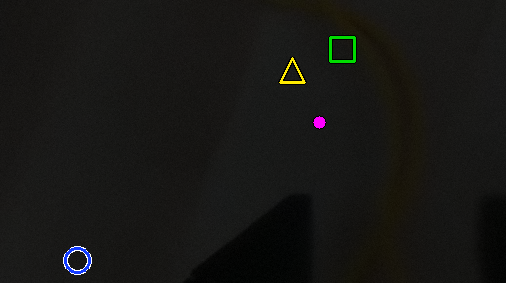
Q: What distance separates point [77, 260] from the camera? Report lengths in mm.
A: 148
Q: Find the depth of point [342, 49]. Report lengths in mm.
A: 134
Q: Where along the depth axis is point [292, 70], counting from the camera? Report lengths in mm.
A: 137
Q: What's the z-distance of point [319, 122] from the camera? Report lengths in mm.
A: 133
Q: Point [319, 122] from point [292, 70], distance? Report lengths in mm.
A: 13
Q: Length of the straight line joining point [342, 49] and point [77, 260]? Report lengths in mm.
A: 75
